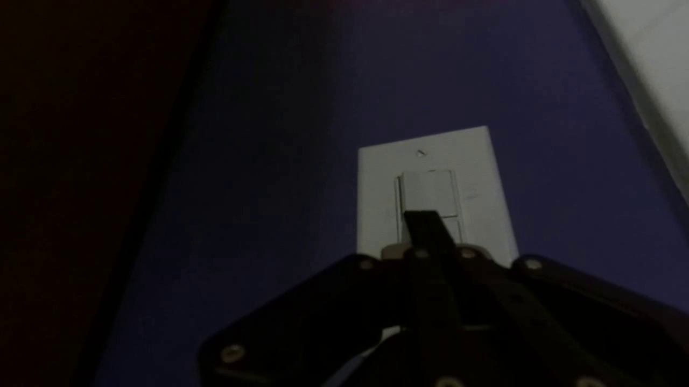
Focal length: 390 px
What is the depth value of point <19, 80>?
1) 12.6 cm 2) 19.8 cm 3) 8.0 cm 4) 5.1 cm
2) 19.8 cm
I'd like the distance from the camera to the bottom light switch @ <429, 192>.
1) 3.7 cm 2) 21.7 cm 3) 6.7 cm 4) 12.1 cm
2) 21.7 cm
Estimate the distance from the camera to point <471, 210>.
1) 57.5 cm 2) 96.5 cm 3) 34.2 cm 4) 20.4 cm
4) 20.4 cm
What is the depth value of point <573, 94>?
1) 5.7 cm 2) 22.6 cm 3) 11.3 cm
2) 22.6 cm
How far back from the lens is point <22, 91>?
1) 19.8 cm 2) 36.6 cm
1) 19.8 cm
which is nearer, point <201, 127> or point <569, 33>
1) point <569, 33> 2) point <201, 127>
1) point <569, 33>
